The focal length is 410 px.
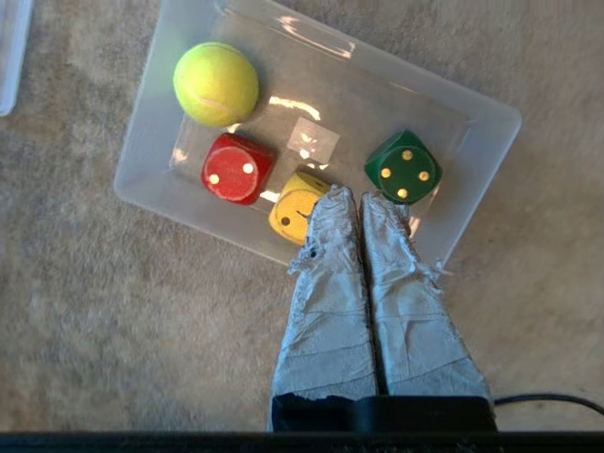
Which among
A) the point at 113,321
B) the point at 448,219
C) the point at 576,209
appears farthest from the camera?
the point at 113,321

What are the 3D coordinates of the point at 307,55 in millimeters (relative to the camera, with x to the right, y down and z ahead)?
(4, -149, 351)

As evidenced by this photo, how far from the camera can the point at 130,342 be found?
0.451 m

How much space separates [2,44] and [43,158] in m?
0.104

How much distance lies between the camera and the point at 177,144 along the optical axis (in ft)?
1.263

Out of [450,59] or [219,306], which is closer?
[450,59]

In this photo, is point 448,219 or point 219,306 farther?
point 219,306

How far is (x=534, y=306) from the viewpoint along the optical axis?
39.5 centimetres

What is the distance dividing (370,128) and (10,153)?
1.148 ft

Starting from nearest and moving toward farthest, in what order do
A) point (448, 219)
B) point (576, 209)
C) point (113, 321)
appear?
point (448, 219), point (576, 209), point (113, 321)

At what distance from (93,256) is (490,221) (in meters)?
0.400

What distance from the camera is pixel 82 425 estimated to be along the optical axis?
491 mm

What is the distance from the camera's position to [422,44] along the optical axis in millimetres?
342

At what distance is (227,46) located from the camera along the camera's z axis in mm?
323

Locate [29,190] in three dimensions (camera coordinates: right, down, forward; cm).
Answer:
(-27.3, -3.5, 41.4)

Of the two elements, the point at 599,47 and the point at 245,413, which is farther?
the point at 245,413

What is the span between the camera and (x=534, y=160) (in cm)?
35.9

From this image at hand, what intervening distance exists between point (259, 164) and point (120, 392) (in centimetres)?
32.8

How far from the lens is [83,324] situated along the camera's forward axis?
0.450 m

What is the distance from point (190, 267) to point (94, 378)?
0.187 m

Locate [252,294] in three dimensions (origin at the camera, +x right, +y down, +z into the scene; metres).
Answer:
(-0.052, 0.071, 0.421)

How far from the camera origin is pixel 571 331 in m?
0.399

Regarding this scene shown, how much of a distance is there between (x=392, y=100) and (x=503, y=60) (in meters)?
0.099
